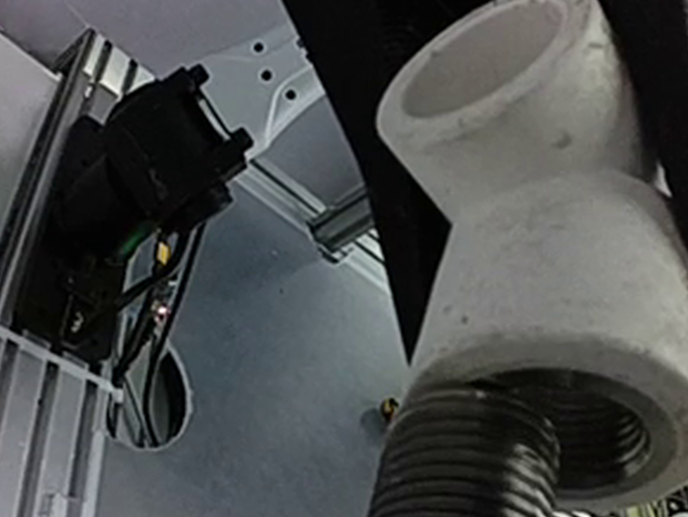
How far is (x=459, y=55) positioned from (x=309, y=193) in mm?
694

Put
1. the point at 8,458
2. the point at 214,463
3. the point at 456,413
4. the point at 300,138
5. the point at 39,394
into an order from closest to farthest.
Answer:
1. the point at 456,413
2. the point at 8,458
3. the point at 39,394
4. the point at 214,463
5. the point at 300,138

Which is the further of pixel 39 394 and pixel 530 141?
pixel 39 394

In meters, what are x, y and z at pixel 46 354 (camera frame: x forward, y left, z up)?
(0.474, 0.184, -0.059)

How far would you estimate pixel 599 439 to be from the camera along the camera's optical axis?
91 millimetres

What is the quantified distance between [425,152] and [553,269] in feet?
0.078

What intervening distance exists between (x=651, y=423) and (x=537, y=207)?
2.8 centimetres

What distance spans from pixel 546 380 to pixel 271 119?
1.301ft

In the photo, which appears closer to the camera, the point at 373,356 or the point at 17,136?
the point at 17,136

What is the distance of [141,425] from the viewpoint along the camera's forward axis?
51.5 centimetres

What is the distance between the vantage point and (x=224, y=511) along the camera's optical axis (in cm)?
53.2

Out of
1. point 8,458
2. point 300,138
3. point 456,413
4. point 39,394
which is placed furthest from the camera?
point 300,138

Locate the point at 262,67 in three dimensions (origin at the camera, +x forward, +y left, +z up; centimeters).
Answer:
(45.6, 4.8, 11.0)

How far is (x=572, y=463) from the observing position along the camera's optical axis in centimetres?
9.5

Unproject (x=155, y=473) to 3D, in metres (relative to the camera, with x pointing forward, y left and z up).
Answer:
(0.504, 0.124, -0.139)

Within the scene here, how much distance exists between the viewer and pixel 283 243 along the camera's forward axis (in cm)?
75.1

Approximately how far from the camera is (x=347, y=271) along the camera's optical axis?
820 mm

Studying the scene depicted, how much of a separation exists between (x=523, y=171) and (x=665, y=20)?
2.8cm

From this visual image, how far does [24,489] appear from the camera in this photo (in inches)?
16.50

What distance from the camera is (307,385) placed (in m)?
0.677

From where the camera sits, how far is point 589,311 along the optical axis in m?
0.078

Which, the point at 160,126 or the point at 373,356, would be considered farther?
the point at 373,356

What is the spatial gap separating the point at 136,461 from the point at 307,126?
0.364 m
